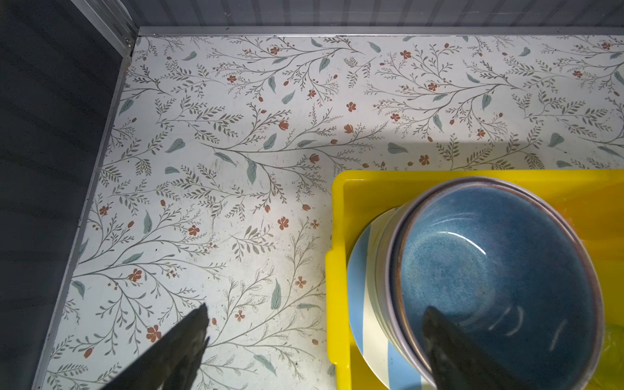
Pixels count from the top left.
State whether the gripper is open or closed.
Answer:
The gripper is open, with its two dark fingers apart.
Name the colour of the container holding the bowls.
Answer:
Bright yellow.
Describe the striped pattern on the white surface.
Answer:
It's floral, not striped.
is the dark blue bowl at (489, 270) nearer to camera compared to the spot at (388, 270)
Yes or no?
Answer:
no
